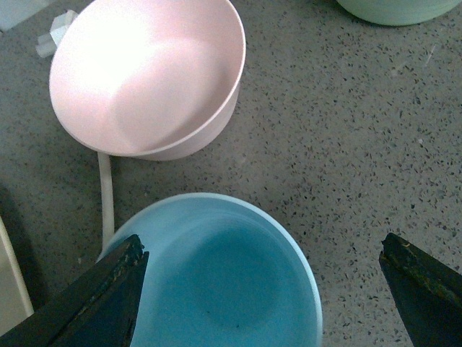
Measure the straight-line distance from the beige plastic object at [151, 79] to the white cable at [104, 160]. 6.7 centimeters
